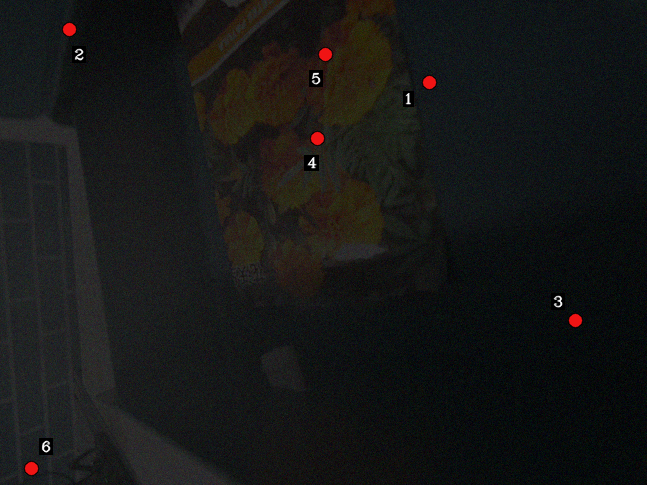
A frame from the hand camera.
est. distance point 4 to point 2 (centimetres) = 9.1
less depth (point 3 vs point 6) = point 3
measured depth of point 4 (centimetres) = 11.9
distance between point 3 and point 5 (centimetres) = 10.1
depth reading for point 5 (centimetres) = 11.3
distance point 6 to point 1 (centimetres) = 80.0
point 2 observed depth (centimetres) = 9.8
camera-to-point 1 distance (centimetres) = 9.7
